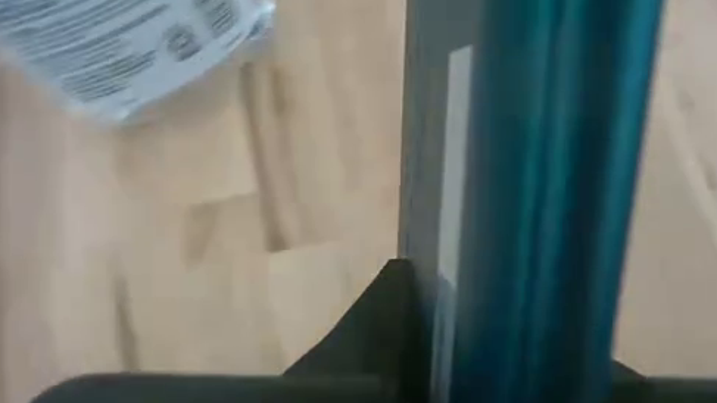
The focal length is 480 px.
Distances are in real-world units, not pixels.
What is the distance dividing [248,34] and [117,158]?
0.296 ft

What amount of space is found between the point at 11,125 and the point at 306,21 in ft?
0.52

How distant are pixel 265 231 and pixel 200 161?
49 mm

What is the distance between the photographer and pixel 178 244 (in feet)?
0.76

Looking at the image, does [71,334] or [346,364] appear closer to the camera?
[346,364]

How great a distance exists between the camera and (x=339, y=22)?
0.26 m

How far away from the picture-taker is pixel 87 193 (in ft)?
0.78

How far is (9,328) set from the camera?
8.71 inches

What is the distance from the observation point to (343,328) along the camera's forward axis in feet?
0.23

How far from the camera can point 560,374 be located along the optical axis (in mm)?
47

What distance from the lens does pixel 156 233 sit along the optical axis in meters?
0.23

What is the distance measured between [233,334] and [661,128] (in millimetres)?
243

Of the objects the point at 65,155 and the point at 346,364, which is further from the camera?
the point at 65,155

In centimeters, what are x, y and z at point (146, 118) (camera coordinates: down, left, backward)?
(-4.2, 10.8, -24.6)

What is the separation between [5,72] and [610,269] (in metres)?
0.30

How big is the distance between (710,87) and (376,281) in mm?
265

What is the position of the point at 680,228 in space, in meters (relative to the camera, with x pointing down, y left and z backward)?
(0.014, -0.164, -0.234)

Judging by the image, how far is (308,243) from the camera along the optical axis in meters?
0.23

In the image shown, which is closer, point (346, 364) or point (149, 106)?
point (346, 364)

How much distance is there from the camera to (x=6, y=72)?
0.25 m

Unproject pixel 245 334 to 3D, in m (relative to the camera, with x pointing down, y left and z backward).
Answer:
(0.061, 0.051, -0.221)
